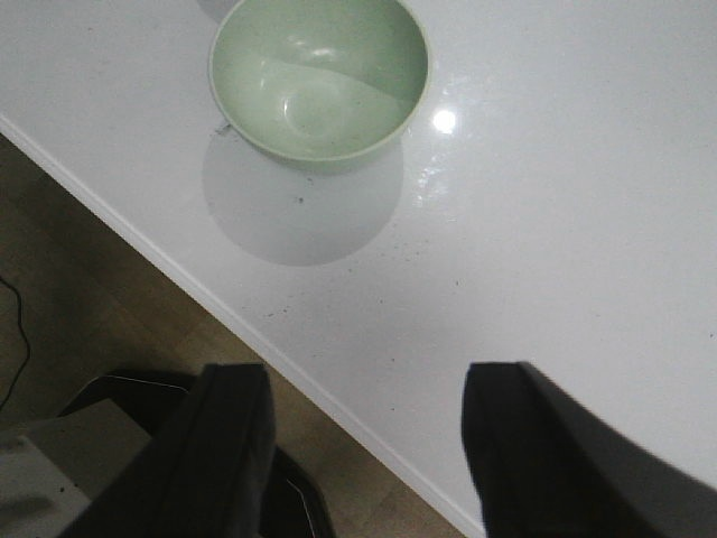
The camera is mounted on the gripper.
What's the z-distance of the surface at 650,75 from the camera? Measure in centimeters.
About 40.6 centimeters.
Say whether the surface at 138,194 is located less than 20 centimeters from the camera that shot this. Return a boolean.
False
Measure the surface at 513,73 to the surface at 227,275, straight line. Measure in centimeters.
About 25.0 centimeters.
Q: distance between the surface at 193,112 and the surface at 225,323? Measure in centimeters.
About 15.3 centimeters.
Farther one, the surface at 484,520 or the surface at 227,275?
The surface at 227,275.
